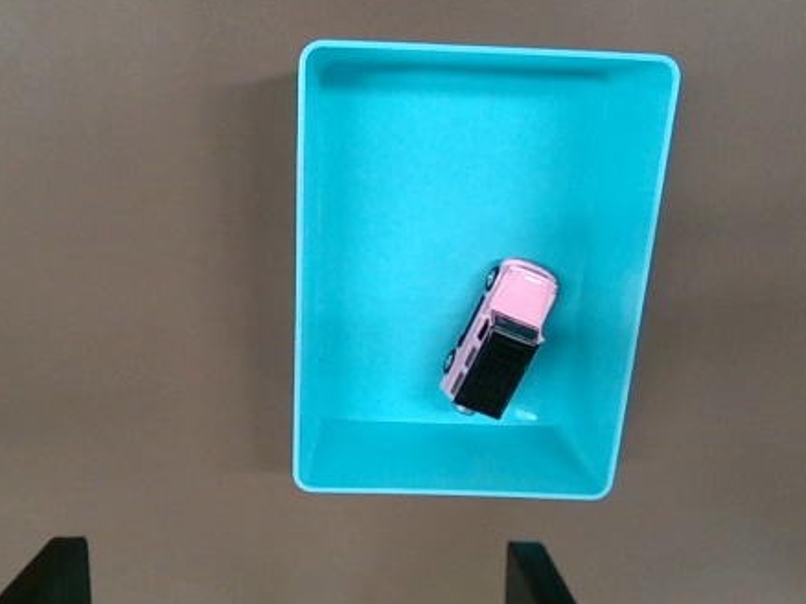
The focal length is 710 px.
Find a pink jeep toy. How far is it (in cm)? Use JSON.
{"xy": [484, 371], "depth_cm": 55.6}
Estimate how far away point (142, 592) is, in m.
0.684
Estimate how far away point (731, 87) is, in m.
0.544
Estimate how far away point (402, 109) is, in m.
0.545
